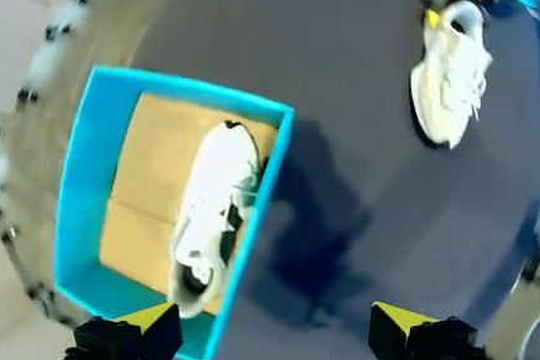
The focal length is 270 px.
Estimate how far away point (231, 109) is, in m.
0.380
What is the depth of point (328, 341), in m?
0.472
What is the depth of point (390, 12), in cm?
38.3
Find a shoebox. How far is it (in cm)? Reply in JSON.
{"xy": [143, 123], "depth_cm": 42.1}
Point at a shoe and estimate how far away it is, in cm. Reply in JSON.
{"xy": [223, 177], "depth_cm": 35.5}
